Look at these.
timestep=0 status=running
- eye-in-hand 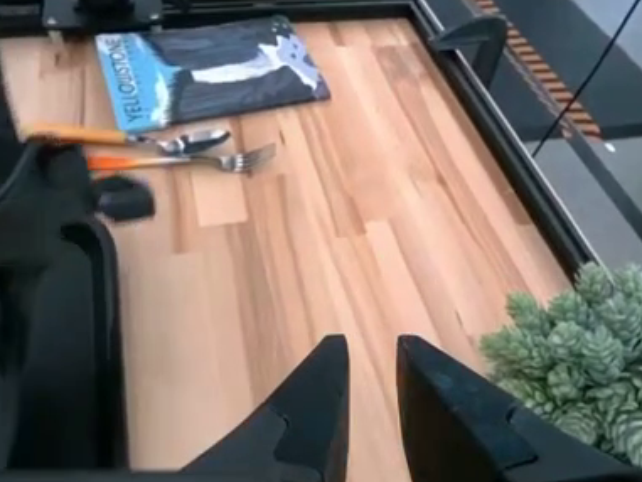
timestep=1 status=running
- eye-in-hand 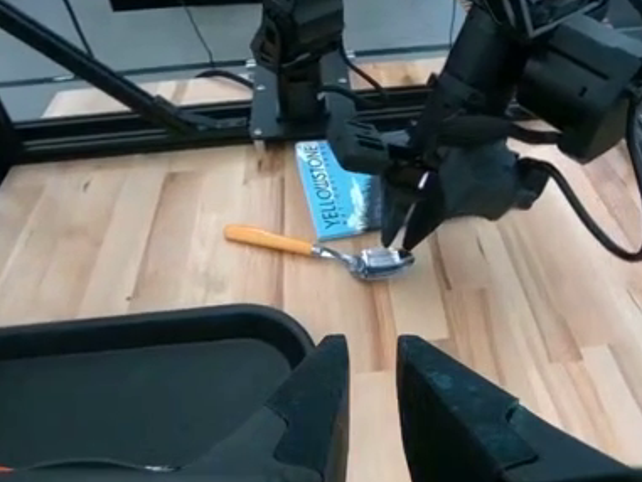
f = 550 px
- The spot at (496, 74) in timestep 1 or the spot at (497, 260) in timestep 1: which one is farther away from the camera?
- the spot at (497, 260) in timestep 1
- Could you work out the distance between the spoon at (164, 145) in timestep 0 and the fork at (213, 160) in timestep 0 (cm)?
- approximately 4.9 centimetres
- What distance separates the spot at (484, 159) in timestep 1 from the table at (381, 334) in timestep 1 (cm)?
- approximately 16.1 centimetres
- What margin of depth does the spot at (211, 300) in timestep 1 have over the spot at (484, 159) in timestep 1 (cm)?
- approximately 9.2 centimetres
